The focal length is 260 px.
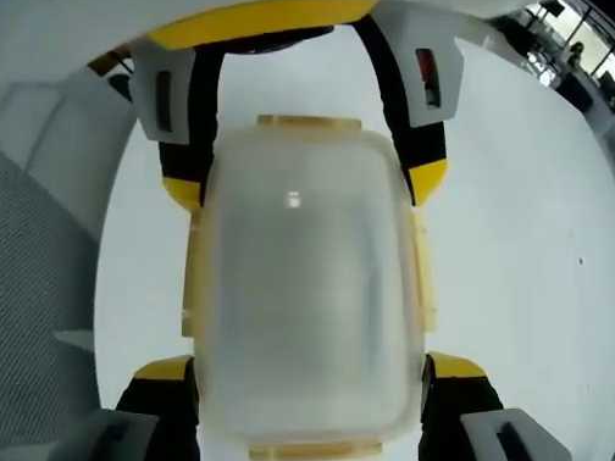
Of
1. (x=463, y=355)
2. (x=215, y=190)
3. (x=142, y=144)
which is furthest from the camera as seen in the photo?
(x=142, y=144)

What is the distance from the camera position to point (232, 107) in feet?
0.770

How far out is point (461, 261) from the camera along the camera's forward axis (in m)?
0.199

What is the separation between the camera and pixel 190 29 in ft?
0.121

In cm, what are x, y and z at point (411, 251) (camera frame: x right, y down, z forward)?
(6.0, 1.2, 14.1)

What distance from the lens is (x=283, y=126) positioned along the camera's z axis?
0.535 ft

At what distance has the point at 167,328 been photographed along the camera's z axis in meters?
0.163

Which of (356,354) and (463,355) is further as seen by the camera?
(463,355)

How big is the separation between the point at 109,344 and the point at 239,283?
14.4 centimetres

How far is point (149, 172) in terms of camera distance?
0.204 meters

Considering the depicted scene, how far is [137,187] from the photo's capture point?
19.8cm

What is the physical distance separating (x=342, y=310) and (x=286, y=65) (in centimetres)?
28.0

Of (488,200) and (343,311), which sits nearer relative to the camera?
(343,311)

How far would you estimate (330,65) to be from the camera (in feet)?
0.892

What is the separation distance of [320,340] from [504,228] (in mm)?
229

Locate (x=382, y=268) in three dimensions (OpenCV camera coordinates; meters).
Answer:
(0.043, 0.022, 0.142)

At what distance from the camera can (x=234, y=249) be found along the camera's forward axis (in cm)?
13.9

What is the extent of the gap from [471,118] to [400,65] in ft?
0.978

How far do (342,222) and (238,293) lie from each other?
7.0cm

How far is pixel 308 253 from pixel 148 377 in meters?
0.102

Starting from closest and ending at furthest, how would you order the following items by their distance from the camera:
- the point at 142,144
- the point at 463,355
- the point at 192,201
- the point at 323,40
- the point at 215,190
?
the point at 192,201
the point at 215,190
the point at 463,355
the point at 142,144
the point at 323,40

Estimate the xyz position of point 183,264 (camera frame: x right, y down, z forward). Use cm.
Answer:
(-9.4, 2.5, 18.0)

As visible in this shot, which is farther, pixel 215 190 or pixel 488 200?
pixel 488 200
